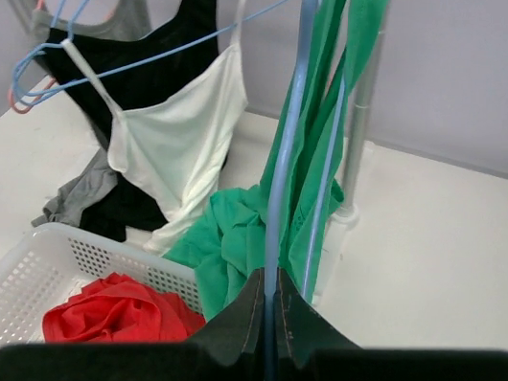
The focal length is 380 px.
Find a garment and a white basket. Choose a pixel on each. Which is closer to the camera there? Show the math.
Garment: at (116, 308), depth ≈ 46.0 cm
White basket: at (58, 257), depth ≈ 57.7 cm
Compare the depths: 46.0 < 57.7
Closer to the camera: garment
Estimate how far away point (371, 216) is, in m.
0.693
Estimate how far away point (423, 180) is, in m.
0.742
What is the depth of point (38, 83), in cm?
90.2
